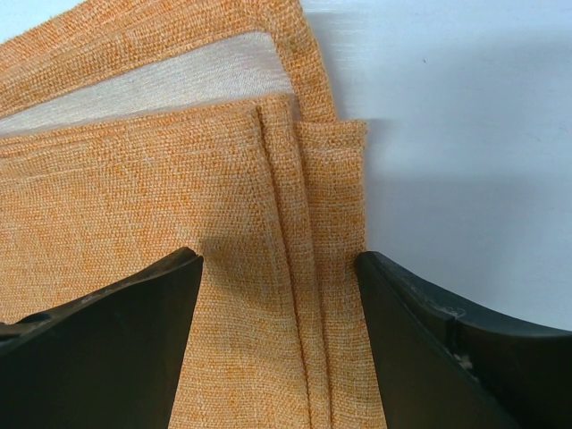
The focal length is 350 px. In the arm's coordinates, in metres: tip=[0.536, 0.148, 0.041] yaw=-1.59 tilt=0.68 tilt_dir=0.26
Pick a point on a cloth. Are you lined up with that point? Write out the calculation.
Cloth: pixel (248, 185)
Where the gripper would land if lowered vertically: (279, 255)
Gap right in the picture ≈ -0.011 m
Gap up in the picture ≈ 0.031 m
Picture right, in the arm's axes = (cos(yaw), sin(yaw)) = (cos(-1.59), sin(-1.59)) = (-0.019, -1.000)
Picture up, in the arm's axes = (-sin(yaw), cos(yaw)) = (1.000, -0.019)
Move = gap right · picture right + gap up · picture up = -0.011 · (-0.019, -1.000) + 0.031 · (1.000, -0.019) = (0.031, 0.010) m
Target = tip + move = (0.536, 0.148) + (0.031, 0.010) = (0.567, 0.158) m
Length of the move = √(0.031² + 0.010²) = 0.033 m
Lined up (within 0.02 m)? 0.033 ≥ 0.02, so no
